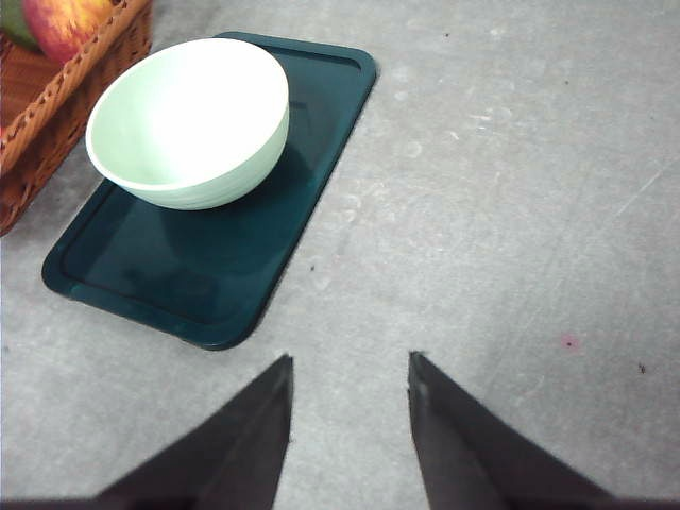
### With the wicker basket at <50, 98> as the goal, is the required motion of the bowl at <187, 132> to the left or to the right in the image?
left

### To put the green avocado where the tray at <194, 275> is, should it go right or left in the photo?
right

### Hey, can you tell me if the bowl at <187, 132> is wider than 20 cm?
nope

### Relative to the photo, should the bowl at <187, 132> be pushed down or up so it arrives at the tray at <194, 275>?
down

### If the wicker basket at <50, 98> is your reference, is the green avocado up or down in this image?
up

